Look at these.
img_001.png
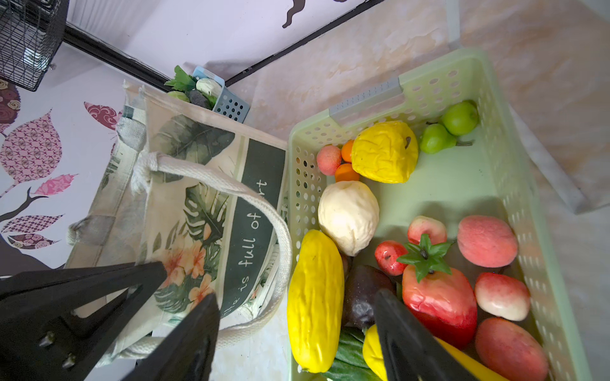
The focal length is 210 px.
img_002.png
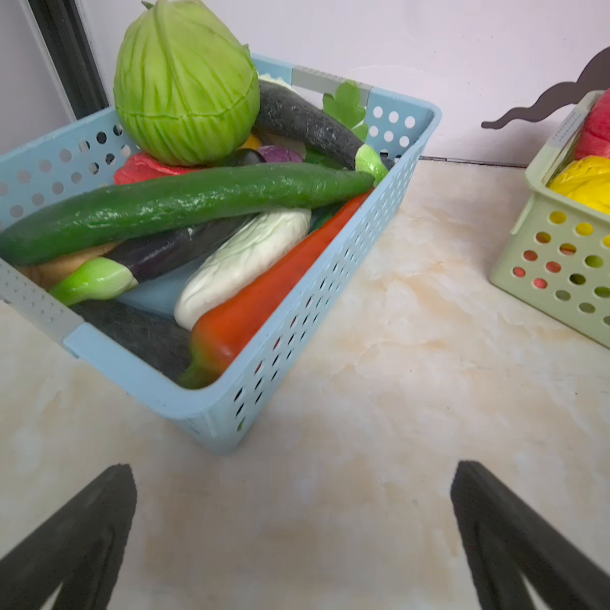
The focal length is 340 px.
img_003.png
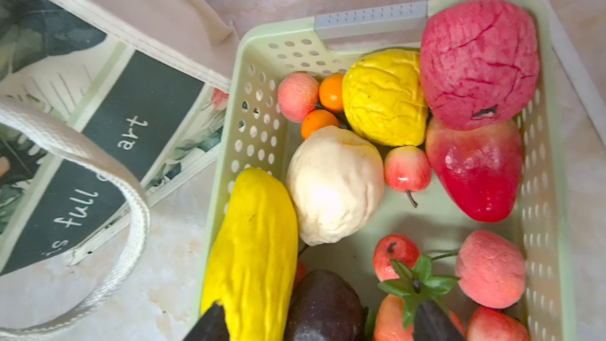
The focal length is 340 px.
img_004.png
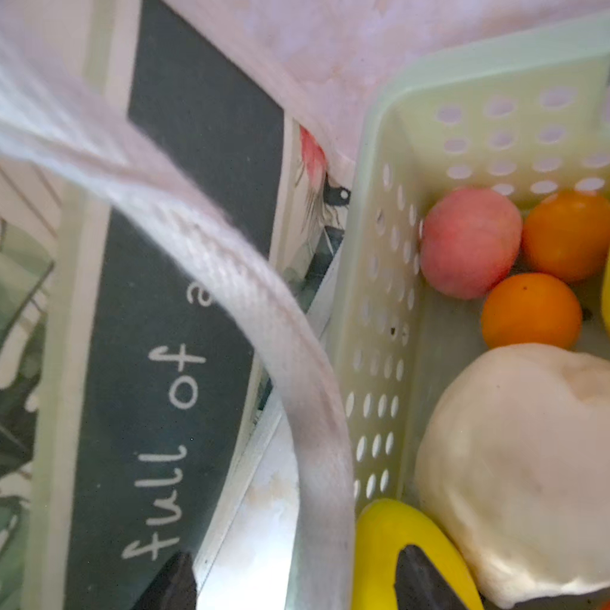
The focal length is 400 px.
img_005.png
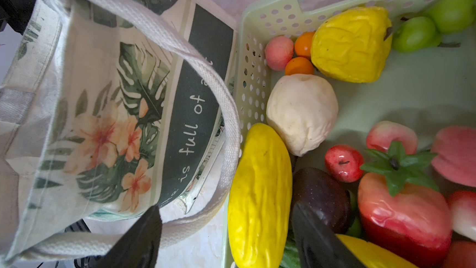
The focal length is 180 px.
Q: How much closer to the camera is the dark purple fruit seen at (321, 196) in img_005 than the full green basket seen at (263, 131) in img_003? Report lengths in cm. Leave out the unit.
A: 13.2
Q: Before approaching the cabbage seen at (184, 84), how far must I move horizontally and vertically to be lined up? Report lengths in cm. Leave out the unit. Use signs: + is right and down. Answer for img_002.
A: (-6.3, -9.9)
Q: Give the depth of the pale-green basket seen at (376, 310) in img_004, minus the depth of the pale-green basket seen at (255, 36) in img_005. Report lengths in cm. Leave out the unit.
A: -9.2
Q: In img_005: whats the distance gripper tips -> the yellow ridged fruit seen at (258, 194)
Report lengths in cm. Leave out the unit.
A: 6.8
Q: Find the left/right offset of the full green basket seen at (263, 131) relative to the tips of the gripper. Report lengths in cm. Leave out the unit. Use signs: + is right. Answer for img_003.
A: -4.5
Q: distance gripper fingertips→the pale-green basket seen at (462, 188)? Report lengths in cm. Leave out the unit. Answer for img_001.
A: 22.2
